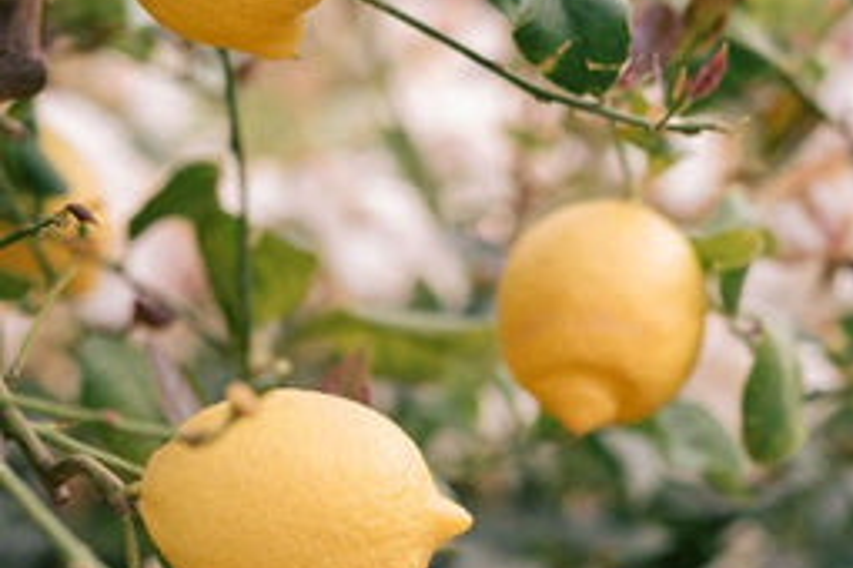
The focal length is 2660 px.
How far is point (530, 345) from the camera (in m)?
0.895
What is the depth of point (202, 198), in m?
1.004
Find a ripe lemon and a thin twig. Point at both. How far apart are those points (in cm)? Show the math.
Ripe lemon: pixel (296, 519), depth ≈ 70.1 cm
Thin twig: pixel (533, 85), depth ≈ 78.6 cm
Difference across the image ≈ 14.3 cm
Depth difference = 78.6 - 70.1 = 8.5 cm
Distance = √(difference across the image² + depth difference²) = √(14.3² + 8.5²) = 16.6 cm
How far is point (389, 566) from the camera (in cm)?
72.2
